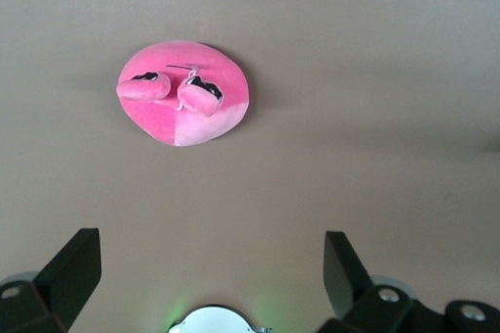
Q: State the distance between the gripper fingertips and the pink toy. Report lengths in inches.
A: 11.3
